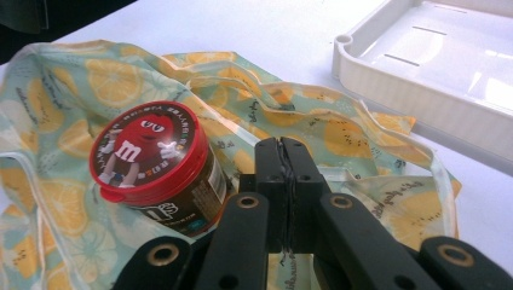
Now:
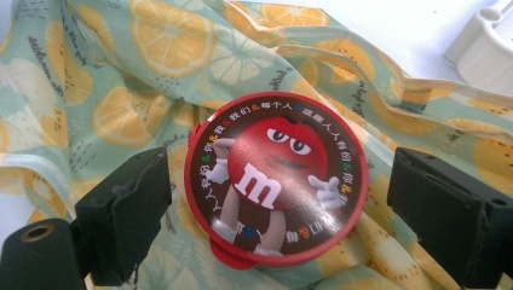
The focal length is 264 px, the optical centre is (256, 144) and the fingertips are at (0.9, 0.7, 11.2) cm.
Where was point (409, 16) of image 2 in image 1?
[310, 48]
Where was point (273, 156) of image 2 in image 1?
[141, 134]
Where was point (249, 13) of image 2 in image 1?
[176, 61]
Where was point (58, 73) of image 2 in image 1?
[35, 110]
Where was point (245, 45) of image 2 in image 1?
[159, 79]
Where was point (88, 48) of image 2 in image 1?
[64, 98]
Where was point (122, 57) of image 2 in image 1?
[83, 98]
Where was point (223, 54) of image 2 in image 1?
[148, 88]
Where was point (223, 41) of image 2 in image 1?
[146, 79]
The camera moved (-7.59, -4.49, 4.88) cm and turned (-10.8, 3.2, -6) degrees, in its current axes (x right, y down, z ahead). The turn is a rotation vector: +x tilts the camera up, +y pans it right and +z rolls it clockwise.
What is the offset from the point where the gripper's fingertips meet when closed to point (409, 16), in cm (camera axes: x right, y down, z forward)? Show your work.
Match in image 1: (310, 48)
Lens distortion: small
Without the rotation = (310, 48) rotated by (10.8, -3.2, 6) degrees = (312, -5)
Disparity in x = 312 - 409 = -97 px
Pixels from centre = 312 - 256 = 56 px
Depth = (focal length * move right - pixels from centre * move ahead) / disparity = (264 * (-7.59) - 56 * 4.88) / (-97) = (-2003.76 - 273.28) / (-97) = -2277.04 / (-97) = 23.5 cm
Right of the camera ~ 13.9 cm
Down from the camera ~ -11.5 cm
From the fingertips = (right, down, depth) - fingertips = (13.9, -11.5, 23.5) - (0.9, 0.7, 11.2) = (13.0, -12.2, 12.3) cm
Between the fingers? no
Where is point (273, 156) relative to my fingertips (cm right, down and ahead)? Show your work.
Match in image 1: (141, 134)
Lens distortion: small
Without the rotation = (141, 134) rotated by (10.8, -3.2, 6) degrees = (124, 69)
Disparity in x = 124 - 273 = -149 px
Pixels from centre = 124 - 256 = -132 px
Depth = (focal length * move right - pixels from centre * move ahead) / disparity = (264 * (-7.59) - (-132) * 4.88) / (-149) = (-2003.76 - (-644.16)) / (-149) = -1359.6 / (-149) = 9.1 cm
Right of the camera = (x - centre x) * depth / focal length = (273 - 256) * 9.1 / 264 = 0.6 cm
Down from the camera = (y - centre y) * depth / focal length = (156 - 144) * 9.1 / 264 = 0.4 cm
From the fingertips = (right, down, depth) - fingertips = (0.6, 0.4, 9.1) - (0.9, 0.7, 11.2) = (-0.3, -0.3, -2.1) cm
Between the fingers? yes
